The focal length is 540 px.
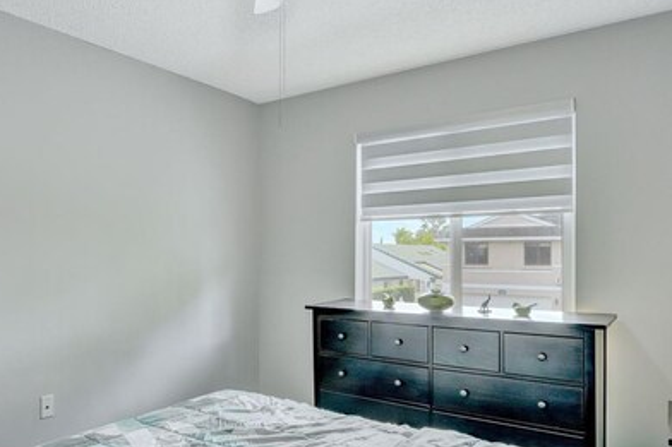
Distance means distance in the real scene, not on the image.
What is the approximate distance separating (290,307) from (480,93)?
198cm

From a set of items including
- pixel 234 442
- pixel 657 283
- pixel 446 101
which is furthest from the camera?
pixel 446 101

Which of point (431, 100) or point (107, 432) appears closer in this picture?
point (107, 432)

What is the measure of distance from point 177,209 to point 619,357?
2.78m

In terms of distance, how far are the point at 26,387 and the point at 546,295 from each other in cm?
296

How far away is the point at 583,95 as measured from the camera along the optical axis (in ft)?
10.7

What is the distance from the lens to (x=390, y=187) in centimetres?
381

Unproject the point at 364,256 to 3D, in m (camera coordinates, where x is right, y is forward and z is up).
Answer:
(0.19, 3.94, -0.25)

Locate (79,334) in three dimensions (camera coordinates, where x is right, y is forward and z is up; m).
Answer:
(-1.48, 2.88, -0.64)

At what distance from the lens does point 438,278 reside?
3.64 m

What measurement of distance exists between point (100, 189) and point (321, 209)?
162 cm

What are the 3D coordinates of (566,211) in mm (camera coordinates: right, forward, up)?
(1282, 3279, 51)

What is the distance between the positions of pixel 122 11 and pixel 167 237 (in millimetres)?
1408

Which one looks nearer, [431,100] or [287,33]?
[287,33]

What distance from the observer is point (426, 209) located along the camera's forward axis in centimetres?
366

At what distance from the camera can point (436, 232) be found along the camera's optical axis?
12.1 feet

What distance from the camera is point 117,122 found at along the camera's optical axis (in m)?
3.21

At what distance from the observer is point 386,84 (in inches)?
151

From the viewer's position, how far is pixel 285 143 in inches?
168

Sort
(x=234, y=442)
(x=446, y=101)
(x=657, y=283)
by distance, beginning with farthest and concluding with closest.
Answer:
(x=446, y=101) → (x=657, y=283) → (x=234, y=442)

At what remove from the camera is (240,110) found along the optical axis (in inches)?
166

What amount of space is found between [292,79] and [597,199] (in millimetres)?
2040

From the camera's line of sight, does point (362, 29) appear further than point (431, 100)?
No
